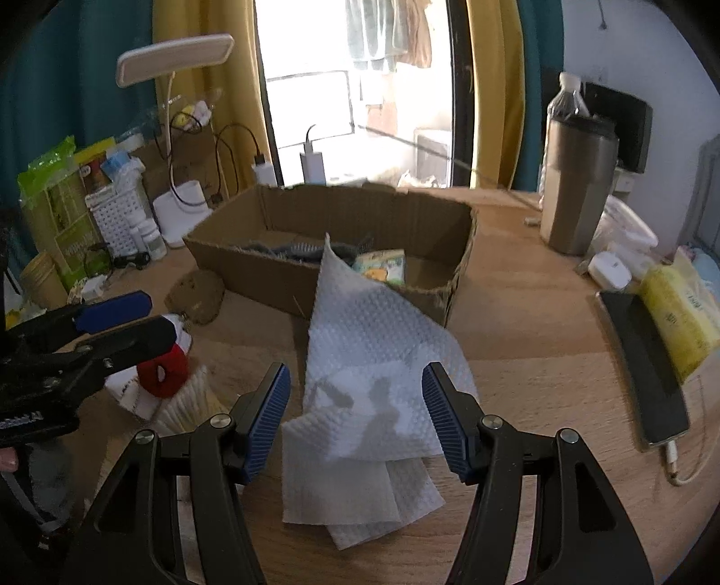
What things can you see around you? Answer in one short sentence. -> I can see an open cardboard box, white paper towels, a desk lamp, a tumbler, a clear bottle, a phone with a cable, a yellow pack, curtains and gripper jaws.
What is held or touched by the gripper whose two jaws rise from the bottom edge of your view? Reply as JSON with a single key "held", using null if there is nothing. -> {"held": null}
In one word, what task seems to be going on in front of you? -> Tidying
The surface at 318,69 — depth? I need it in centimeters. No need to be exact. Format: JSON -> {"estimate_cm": 141}
